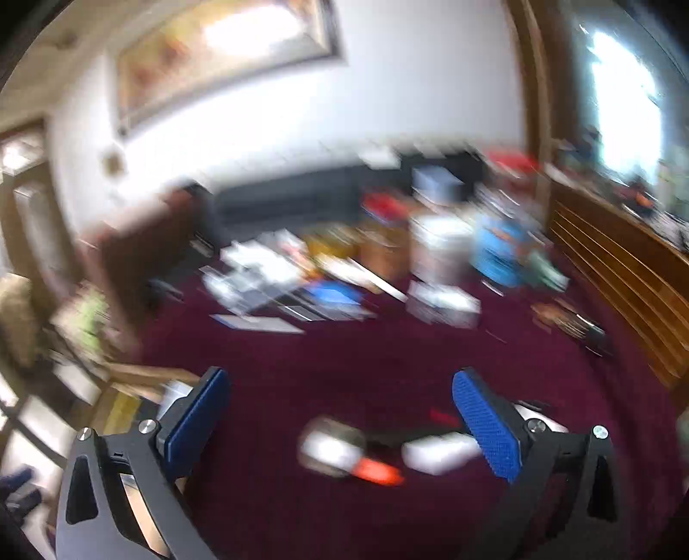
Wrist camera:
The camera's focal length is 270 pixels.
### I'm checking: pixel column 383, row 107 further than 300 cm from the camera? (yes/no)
no

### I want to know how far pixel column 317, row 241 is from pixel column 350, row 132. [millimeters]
1219 mm

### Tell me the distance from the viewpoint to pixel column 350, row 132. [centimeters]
142 cm

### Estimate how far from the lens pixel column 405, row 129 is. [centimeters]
138 cm

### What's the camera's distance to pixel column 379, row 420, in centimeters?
25 cm

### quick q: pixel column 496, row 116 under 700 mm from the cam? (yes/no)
no

